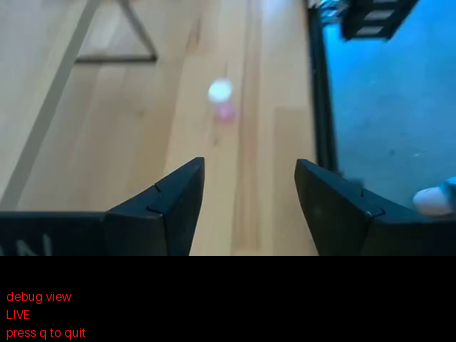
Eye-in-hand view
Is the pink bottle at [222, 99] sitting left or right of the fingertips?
left

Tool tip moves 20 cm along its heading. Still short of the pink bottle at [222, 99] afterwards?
no

